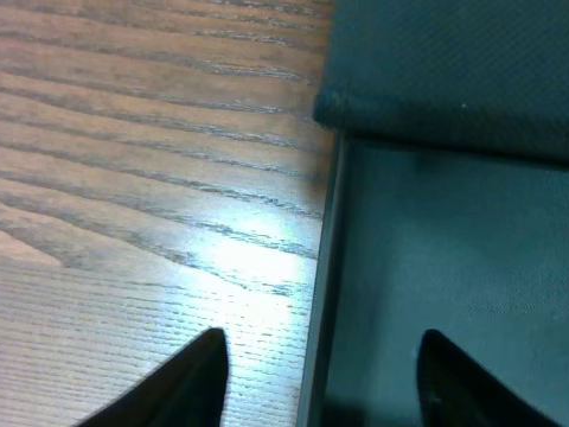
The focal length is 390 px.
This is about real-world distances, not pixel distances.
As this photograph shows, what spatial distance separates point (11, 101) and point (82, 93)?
28mm

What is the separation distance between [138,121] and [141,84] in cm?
1.3

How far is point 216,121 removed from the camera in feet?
0.451

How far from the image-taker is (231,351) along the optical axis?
6.42 inches

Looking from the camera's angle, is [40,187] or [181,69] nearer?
[181,69]

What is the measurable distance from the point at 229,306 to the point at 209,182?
5.1 centimetres

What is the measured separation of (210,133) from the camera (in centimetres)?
13.9

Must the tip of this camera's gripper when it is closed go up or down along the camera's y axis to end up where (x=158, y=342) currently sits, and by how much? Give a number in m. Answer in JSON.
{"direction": "down", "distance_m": 0.021}

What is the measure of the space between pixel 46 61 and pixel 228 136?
0.069 metres

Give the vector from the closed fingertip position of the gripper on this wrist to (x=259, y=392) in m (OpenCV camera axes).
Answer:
(-0.019, 0.043, 0.072)

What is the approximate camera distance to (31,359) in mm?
182

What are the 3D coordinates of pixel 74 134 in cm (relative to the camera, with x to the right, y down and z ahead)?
(-7.7, -2.9, 14.8)

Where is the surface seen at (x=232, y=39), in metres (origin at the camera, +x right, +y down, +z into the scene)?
(-0.017, -0.057, 0.129)

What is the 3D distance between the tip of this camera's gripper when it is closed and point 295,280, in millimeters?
55

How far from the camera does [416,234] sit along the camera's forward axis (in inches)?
5.36

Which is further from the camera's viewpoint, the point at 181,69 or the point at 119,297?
the point at 119,297

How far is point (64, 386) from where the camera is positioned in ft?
0.600

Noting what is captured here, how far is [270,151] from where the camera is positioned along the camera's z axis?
0.137m

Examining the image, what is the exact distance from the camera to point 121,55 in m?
0.137

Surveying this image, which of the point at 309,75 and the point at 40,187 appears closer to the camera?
the point at 309,75

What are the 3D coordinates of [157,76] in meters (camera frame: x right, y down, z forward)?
(-0.044, -0.047, 0.137)

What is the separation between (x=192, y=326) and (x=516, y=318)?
128mm

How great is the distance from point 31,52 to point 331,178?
4.48 inches

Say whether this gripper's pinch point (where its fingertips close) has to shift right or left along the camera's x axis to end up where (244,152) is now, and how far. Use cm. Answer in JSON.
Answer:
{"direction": "left", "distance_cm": 2.2}

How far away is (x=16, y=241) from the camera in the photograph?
16.5cm
